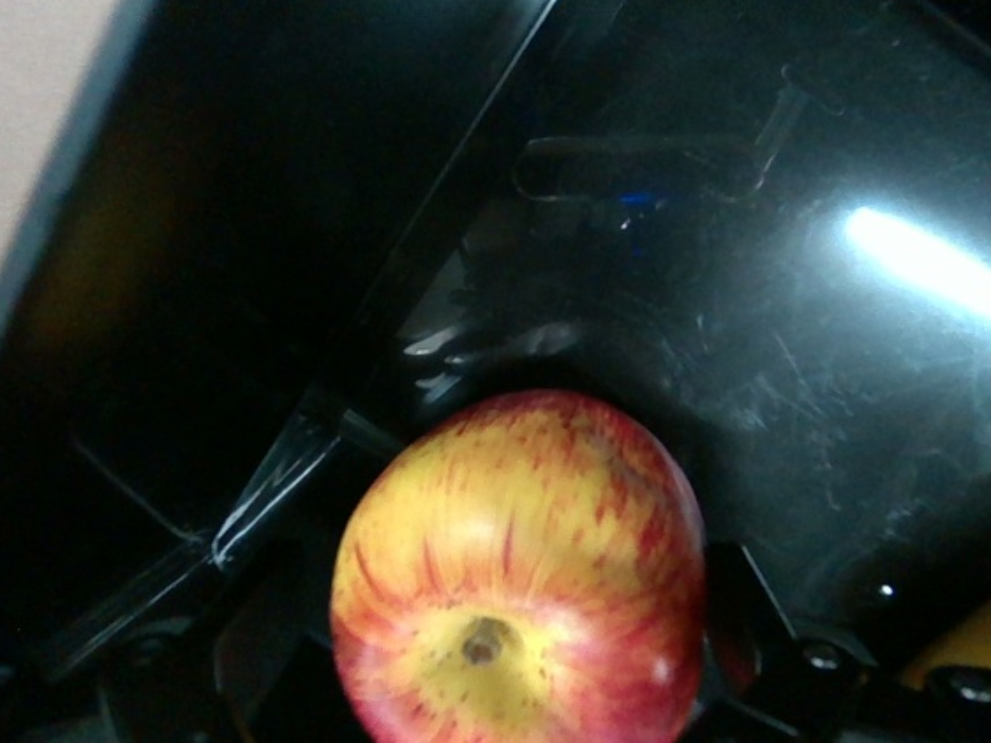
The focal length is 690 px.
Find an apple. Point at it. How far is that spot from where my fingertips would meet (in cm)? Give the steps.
Where the fingertips would meet: pixel (505, 585), depth ≈ 16.4 cm
Apple: pixel (517, 585), depth ≈ 11.7 cm
Forward = object depth − fingertip depth = 11.7 − 16.4 = -4.7 cm
Right of the fingertips ≈ 0.5 cm
Down from the fingertips ≈ -1.8 cm
Total distance = √(forward² + right² + down²) = √((-4.7)² + 0.5² + (-1.8)²) = 5.1 cm
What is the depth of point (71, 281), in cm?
7.4
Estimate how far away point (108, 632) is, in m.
0.157
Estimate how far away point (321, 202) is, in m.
0.118
